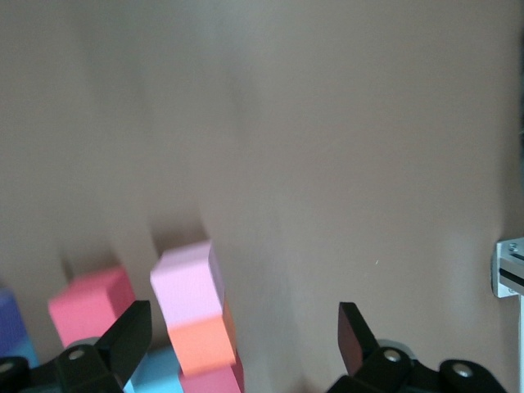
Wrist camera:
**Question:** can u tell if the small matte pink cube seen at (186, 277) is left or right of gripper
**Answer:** left

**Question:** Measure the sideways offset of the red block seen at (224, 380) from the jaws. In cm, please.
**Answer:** 3.2 cm to the left

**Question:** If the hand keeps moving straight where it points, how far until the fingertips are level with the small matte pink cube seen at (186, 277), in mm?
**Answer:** 152 mm

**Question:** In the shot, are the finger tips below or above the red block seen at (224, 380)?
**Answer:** above

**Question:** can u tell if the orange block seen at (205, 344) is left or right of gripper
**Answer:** left

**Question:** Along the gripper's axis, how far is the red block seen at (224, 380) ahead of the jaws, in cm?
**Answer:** 15.9 cm

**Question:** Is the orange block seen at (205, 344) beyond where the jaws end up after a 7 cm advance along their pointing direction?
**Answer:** yes

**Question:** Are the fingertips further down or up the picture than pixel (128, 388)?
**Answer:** up

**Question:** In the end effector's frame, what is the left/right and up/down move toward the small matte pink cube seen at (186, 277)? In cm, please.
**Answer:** 6.9 cm to the left, 3.0 cm down

